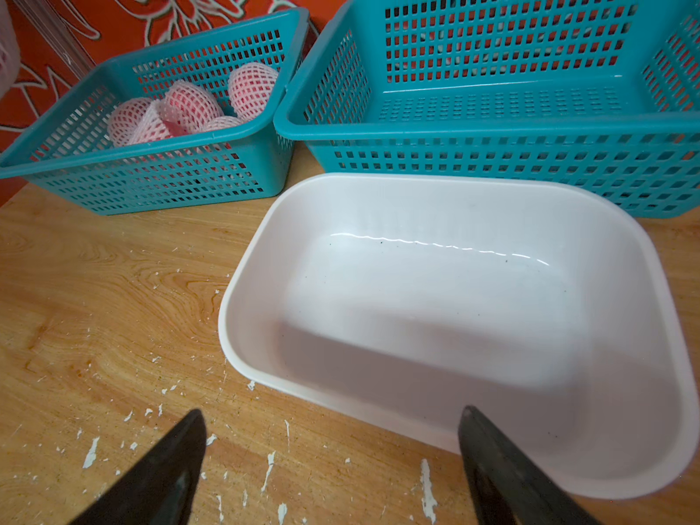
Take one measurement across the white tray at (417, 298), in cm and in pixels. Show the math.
True size: about 16.6 cm
Edges: (435, 445), (524, 181)
Size in pixels = sqrt((524 - 435)^2 + (445 - 181)^2) = 279 px
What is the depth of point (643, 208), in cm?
22.4
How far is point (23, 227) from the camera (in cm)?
45.3
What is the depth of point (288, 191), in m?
0.253
